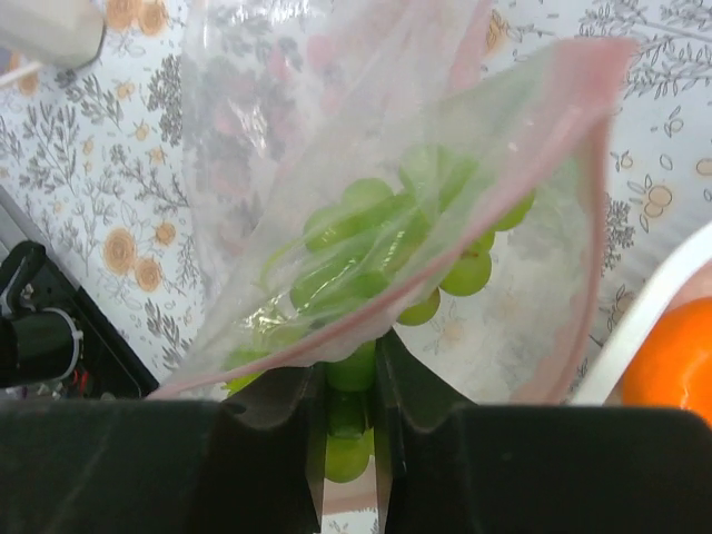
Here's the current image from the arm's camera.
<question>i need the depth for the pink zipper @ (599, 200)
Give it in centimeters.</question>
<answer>23.8 centimeters</answer>
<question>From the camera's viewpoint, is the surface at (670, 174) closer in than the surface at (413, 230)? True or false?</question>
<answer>false</answer>
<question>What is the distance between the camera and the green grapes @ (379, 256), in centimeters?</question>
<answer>12.2 centimeters</answer>
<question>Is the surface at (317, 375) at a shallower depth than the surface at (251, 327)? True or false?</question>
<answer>true</answer>
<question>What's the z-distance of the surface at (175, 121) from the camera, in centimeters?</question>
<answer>36.0 centimeters</answer>
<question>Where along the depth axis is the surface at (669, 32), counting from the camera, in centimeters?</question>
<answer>22.8 centimeters</answer>
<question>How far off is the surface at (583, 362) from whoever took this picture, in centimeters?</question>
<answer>24.1 centimeters</answer>
